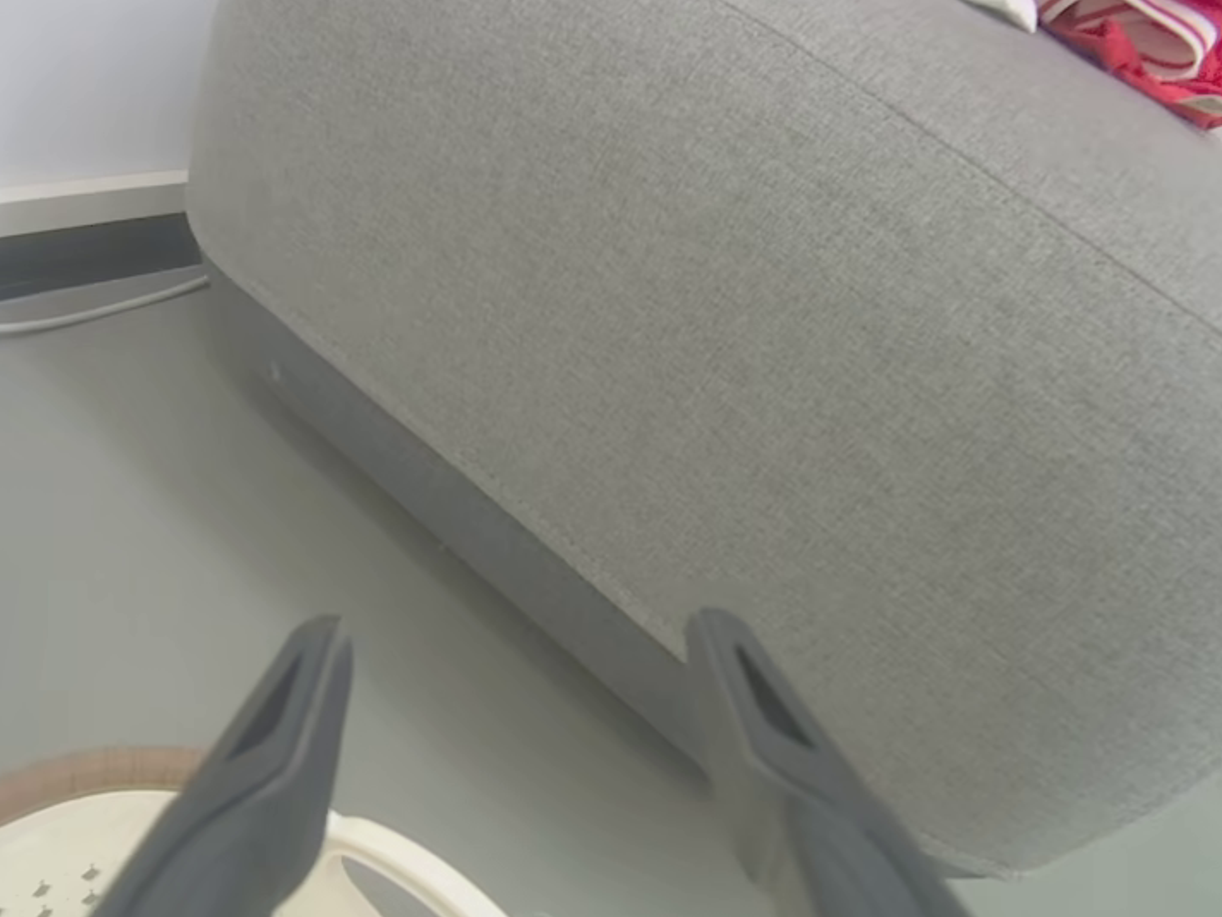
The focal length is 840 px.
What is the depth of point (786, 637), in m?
0.354
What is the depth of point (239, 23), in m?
0.395
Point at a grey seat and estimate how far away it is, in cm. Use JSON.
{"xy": [810, 301], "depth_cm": 30.0}
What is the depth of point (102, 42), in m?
0.506
